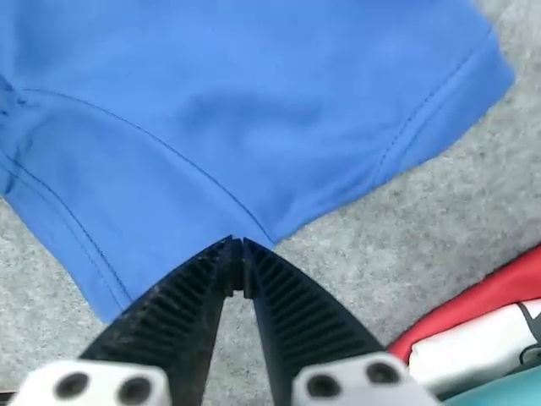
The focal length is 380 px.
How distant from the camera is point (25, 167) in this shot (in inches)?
7.41

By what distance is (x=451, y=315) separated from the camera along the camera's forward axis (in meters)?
0.21

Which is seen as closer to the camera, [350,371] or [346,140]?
[350,371]

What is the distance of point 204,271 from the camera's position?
11.5 cm

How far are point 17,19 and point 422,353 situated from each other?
0.25 m

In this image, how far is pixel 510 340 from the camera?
20.0cm

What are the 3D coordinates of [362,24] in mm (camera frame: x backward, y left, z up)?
(-158, -39, 71)

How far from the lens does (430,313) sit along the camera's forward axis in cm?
22.1

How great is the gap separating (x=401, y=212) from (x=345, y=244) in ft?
0.11

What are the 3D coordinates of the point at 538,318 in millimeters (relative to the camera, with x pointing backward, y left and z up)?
(-199, -141, -63)

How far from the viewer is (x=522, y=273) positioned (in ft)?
0.66

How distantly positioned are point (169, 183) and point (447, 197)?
140mm

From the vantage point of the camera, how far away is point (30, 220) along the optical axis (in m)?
0.20

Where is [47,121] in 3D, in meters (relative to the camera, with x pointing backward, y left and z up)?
(-0.179, 0.101, 0.035)

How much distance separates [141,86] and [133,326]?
11.6 centimetres

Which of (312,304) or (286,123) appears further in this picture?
(286,123)

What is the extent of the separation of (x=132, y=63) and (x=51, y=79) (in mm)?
38

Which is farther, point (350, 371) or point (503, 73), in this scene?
point (503, 73)

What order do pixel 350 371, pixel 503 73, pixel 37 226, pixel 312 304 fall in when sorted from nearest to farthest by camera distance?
1. pixel 350 371
2. pixel 312 304
3. pixel 503 73
4. pixel 37 226

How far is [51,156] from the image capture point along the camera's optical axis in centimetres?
18.6

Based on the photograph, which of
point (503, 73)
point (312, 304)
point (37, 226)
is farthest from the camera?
point (37, 226)

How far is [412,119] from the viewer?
0.17 metres

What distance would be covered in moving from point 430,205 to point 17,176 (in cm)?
20.7
